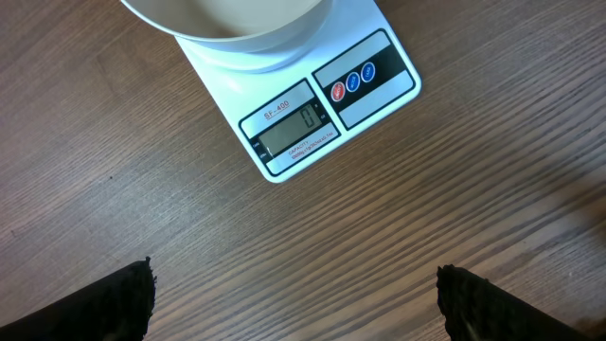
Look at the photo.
How far does the white scale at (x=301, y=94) sit from the gripper fingertips? In millimetres, please. Leave out the unit.

184

How far does the display sit from the gripper fingertips? In millimetres, please. Leave out the unit.

176

